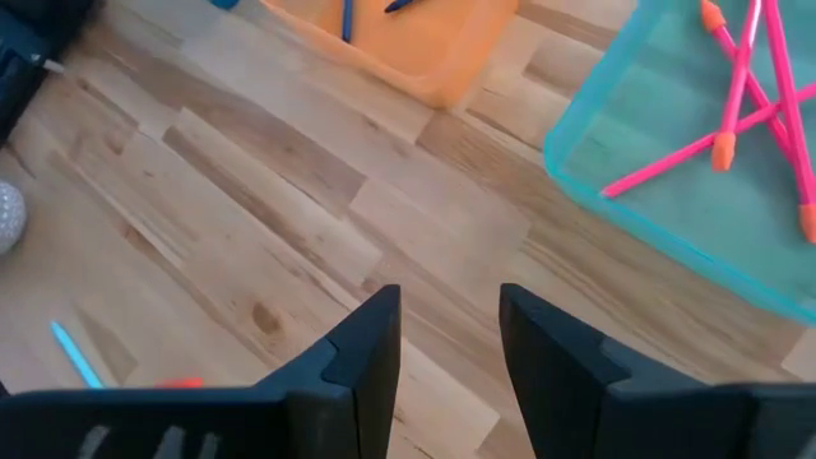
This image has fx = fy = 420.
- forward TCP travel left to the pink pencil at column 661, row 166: 18.9cm.
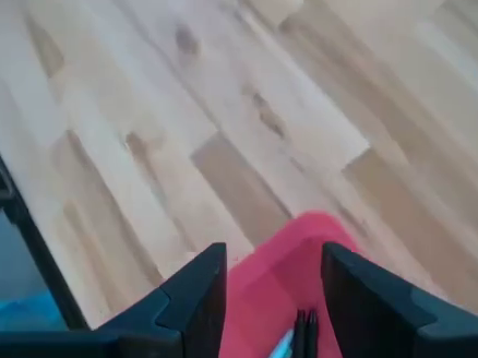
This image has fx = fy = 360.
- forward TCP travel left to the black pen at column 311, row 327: 13.3cm.
